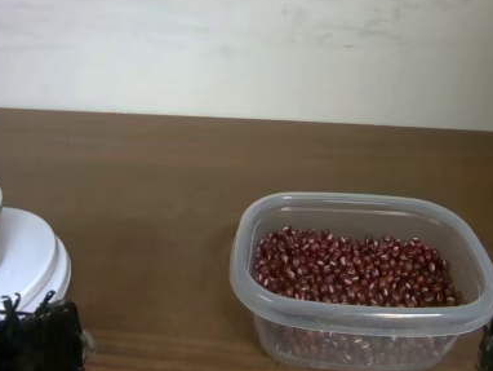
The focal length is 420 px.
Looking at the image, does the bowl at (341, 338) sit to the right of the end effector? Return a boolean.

True

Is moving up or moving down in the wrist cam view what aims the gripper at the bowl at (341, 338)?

Down

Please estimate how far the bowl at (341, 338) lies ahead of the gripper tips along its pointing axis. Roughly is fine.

106 mm

